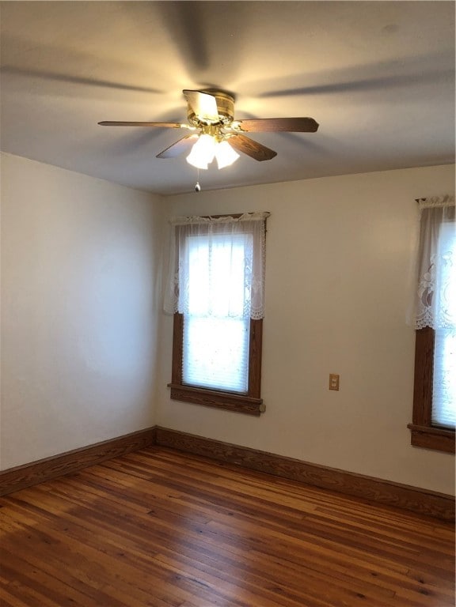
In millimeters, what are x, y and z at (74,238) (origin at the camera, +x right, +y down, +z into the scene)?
(-1228, -524, 3820)

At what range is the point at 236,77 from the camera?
2064 mm

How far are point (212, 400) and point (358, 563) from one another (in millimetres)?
1930

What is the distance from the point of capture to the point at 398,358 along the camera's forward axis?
3410 millimetres

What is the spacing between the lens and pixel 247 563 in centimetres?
260

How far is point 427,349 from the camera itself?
3.28 m

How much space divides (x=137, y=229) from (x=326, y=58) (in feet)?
9.24

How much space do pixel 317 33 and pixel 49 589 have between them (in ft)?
8.93

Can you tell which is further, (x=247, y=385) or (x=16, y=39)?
(x=247, y=385)

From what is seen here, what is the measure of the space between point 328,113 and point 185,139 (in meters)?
0.74

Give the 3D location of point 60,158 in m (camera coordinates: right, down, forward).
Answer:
(-1.21, -1.05, 3.44)

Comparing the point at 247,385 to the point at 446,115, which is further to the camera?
the point at 247,385

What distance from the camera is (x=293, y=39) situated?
175 cm

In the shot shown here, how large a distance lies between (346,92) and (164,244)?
2.76m

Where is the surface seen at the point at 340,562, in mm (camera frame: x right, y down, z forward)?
(625, 1436, 2639)

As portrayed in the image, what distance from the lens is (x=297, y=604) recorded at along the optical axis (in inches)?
88.8

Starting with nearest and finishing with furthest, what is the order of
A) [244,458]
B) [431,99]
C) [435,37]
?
1. [435,37]
2. [431,99]
3. [244,458]

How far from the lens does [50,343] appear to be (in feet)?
12.0

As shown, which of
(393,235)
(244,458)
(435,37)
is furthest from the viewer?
(244,458)

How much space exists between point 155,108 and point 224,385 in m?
2.49

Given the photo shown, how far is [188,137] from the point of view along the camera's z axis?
2.37m

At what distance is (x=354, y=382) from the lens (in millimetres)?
3586
